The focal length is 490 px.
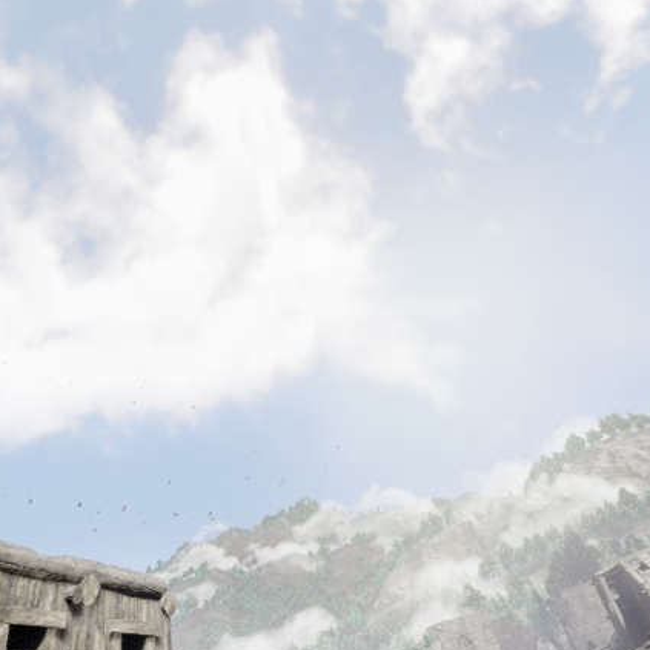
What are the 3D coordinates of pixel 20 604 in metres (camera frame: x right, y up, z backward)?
(-4.43, -4.04, -7.75)

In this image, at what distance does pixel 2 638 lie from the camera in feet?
23.8

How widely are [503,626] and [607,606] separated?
28.2 m

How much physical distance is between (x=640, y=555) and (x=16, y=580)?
48705mm

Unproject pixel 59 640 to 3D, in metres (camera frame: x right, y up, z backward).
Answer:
(-4.04, -4.76, -8.11)

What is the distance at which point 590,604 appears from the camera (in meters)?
66.6

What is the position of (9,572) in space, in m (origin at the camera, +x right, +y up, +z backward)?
(-4.62, -3.58, -7.76)

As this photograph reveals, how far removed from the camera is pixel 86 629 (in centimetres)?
864

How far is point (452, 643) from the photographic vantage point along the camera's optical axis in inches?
1935

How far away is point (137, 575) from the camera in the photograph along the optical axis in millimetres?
10183

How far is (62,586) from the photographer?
853 cm

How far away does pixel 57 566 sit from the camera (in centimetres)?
848

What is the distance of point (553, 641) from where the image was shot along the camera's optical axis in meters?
66.1

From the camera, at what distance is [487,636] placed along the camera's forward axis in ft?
159
